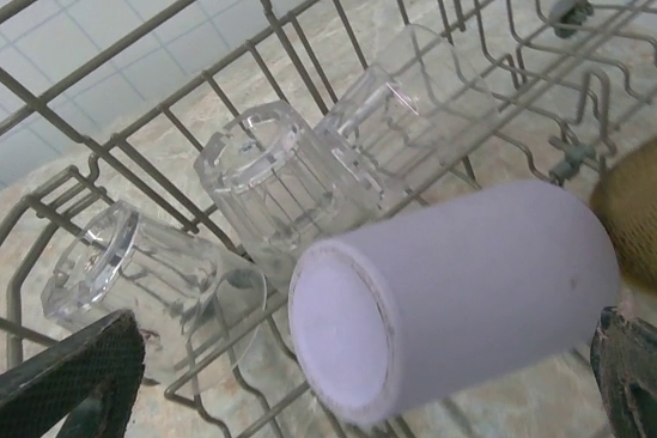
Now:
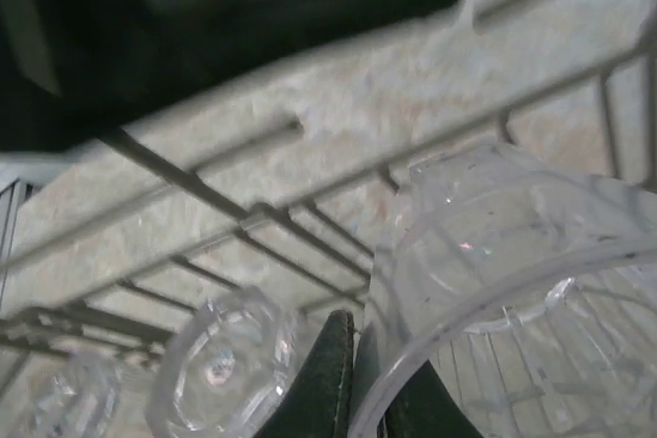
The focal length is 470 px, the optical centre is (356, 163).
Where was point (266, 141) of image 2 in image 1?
hidden
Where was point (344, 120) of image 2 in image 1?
hidden
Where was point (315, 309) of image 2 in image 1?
hidden
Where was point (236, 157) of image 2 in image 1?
hidden
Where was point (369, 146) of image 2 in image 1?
hidden
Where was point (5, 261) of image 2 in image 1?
out of view
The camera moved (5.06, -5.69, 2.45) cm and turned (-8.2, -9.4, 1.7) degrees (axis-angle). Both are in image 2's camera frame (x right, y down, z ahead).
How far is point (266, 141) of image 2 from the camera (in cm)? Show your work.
Match in image 1: hidden, so can't triangulate
Depth ≈ 44.3 cm
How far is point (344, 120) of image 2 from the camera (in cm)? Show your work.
Match in image 1: hidden, so can't triangulate
Depth ≈ 40.7 cm
